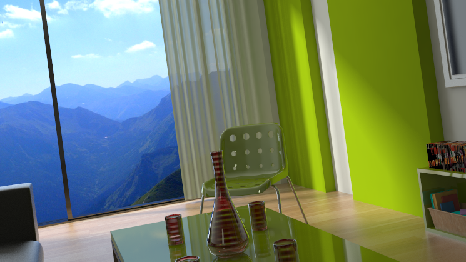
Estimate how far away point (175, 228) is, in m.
2.383
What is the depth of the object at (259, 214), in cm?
247.4
